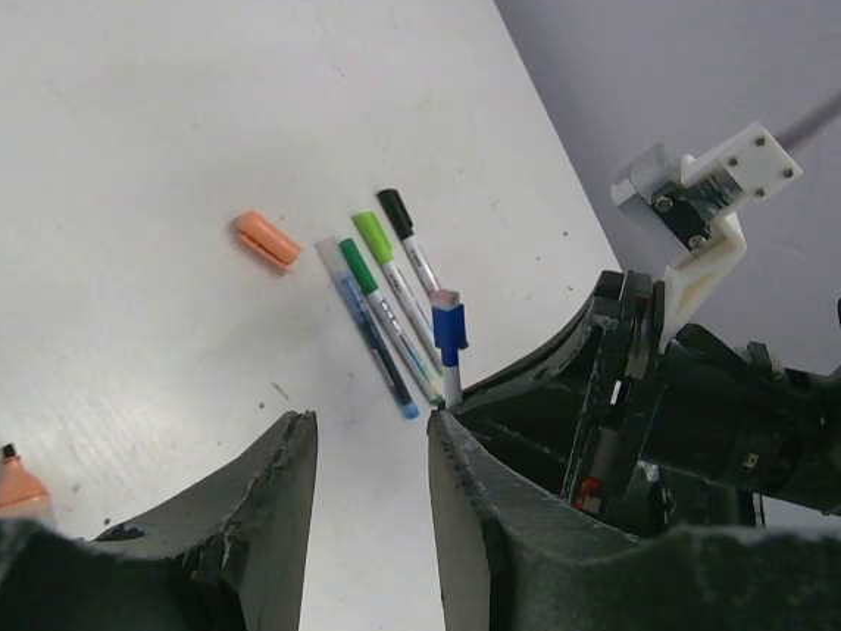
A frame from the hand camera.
1. Imagine arms parked at each side of the frame. Which arm, left or right, would need to stretch more to reach the orange cap located at [258, 233]?
Right.
2. To tow the orange cap located at [258, 233] toward the nearer side edge of the picture, do you pull it left?
Yes.
